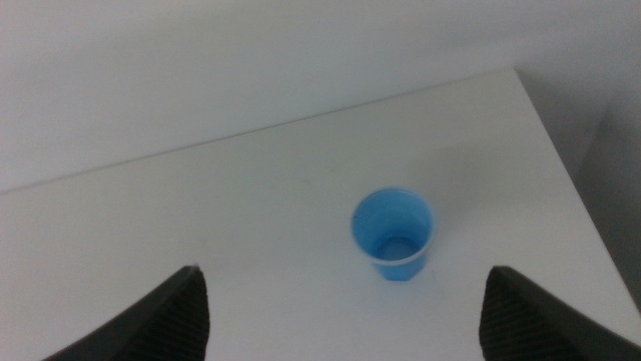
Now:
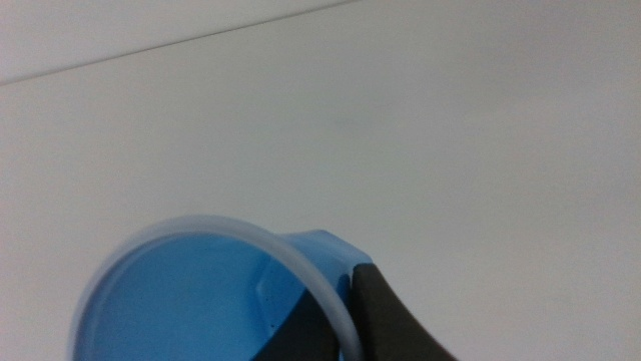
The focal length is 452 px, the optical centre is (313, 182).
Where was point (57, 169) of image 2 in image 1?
[109, 228]
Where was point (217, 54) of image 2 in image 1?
[221, 153]
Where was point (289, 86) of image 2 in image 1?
[266, 168]
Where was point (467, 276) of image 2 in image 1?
[373, 264]
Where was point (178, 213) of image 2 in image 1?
[192, 247]
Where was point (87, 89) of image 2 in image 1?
[134, 179]
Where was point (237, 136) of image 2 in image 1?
[232, 198]
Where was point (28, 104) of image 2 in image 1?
[91, 190]
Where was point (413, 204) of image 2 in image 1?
[341, 227]
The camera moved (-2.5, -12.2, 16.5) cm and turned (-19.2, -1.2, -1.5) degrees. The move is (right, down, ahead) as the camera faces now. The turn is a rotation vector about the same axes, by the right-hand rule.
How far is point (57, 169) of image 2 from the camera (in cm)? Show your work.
Match in image 1: (109, 228)
Lens distortion: small
Without the rotation = (109, 228) rotated by (19.2, 1.2, 1.5) degrees = (116, 69)
Parallax in y = 69 - 169 = -100 px
Pixels from centre = 69 - 182 = -113 px
Depth = (focal length · move down - pixels from centre · move ahead) / parallax = (452 · (-12.2) - (-113) · 16.5) / (-100) = (-5514.4 - (-1864.5)) / (-100) = -3649.9 / (-100) = 36.5 cm
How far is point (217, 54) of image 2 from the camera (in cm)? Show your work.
Match in image 1: (221, 153)
Lens distortion: small
Without the rotation = (221, 153) rotated by (19.2, 1.2, 1.5) degrees = (227, -11)
Parallax in y = -11 - 54 = -65 px
Pixels from centre = -11 - 182 = -193 px
Depth = (focal length · move down - pixels from centre · move ahead) / parallax = (452 · (-12.2) - (-193) · 16.5) / (-65) = (-5514.4 - (-3184.5)) / (-65) = -2329.9 / (-65) = 35.8 cm
